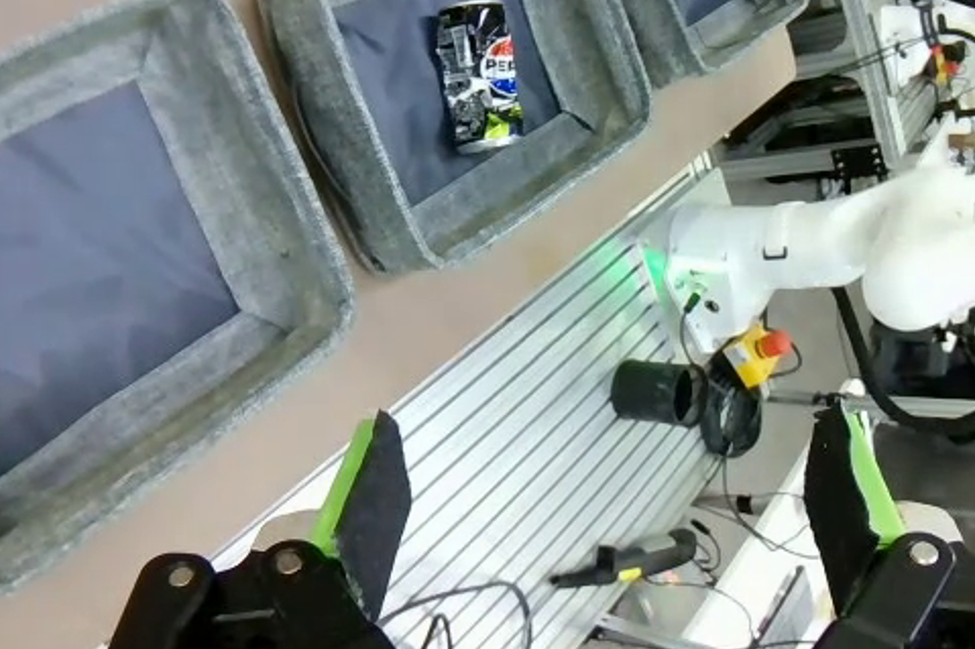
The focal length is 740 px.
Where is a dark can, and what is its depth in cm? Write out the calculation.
Pixel: (473, 39)
Edges: (466, 2), (492, 150)
Size in pixels = √((492 - 466)² + (150 - 2)²) = 150 px
Real size ≈ 11.4 cm
Depth = focal length × real size / size in pixels = 740 × 11.4 / 150 = 56.2 cm
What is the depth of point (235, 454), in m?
0.432
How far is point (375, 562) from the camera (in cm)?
11.4
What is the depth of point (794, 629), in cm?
105.0
